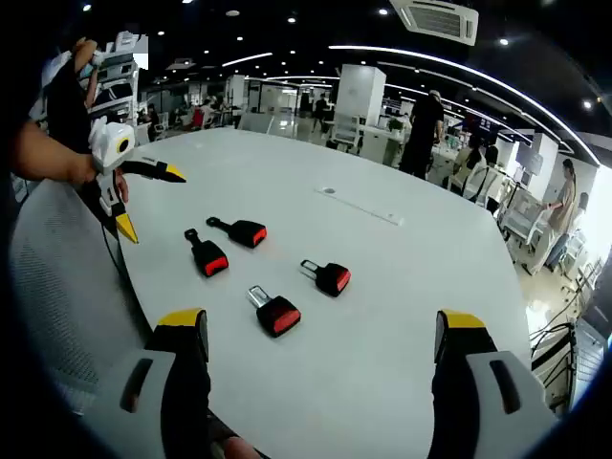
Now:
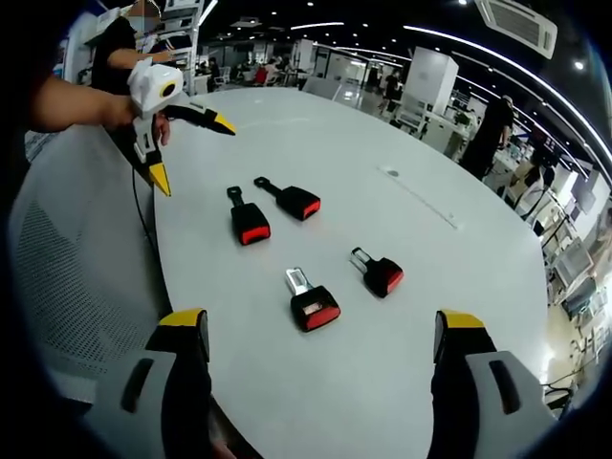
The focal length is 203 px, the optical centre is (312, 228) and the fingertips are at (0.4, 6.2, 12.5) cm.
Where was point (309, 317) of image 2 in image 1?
[275, 324]
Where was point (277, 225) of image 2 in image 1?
[233, 255]
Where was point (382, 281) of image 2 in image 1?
[333, 283]
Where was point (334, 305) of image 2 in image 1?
[294, 310]
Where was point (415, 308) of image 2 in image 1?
[369, 300]
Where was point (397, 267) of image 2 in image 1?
[342, 268]
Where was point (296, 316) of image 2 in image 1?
[264, 325]
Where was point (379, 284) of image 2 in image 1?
[330, 286]
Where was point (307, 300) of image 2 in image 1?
[270, 310]
